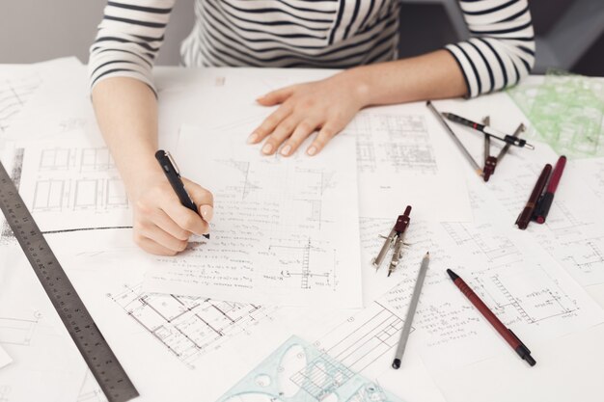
the dark red pen located at (493, 319) maximum length - 0.14 metres
measured depth of the black pen located at (176, 180) - 0.95 metres
gripper opening for the drafting compass located at (394, 242) - 0.03 metres
the dark red pen located at (493, 319)_width - 0.01 metres
the drafting compass located at (394, 242)–the dark red pen located at (493, 319) distance - 0.15 metres
